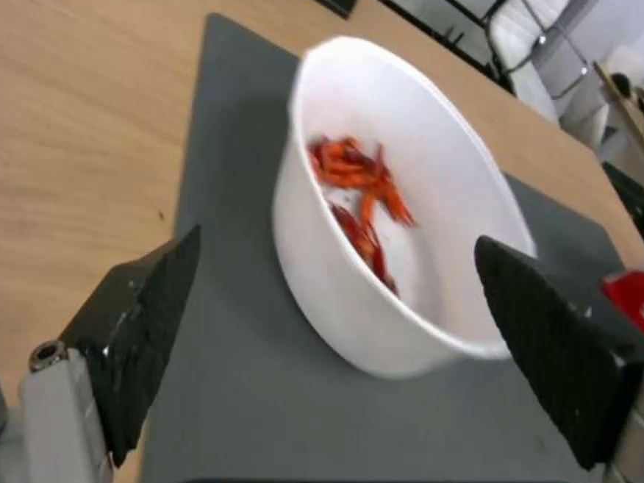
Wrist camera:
What is the depth value of the spot at [438, 10]? Answer in cm.
295.2
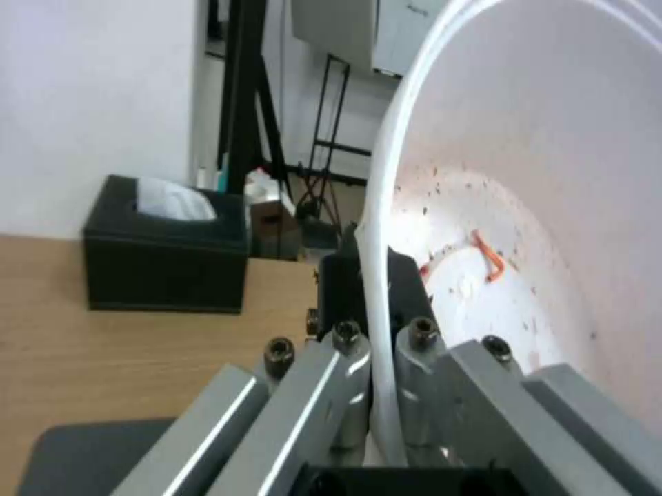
What is the depth value of the spot at [553, 275]? Answer in cm.
22.5
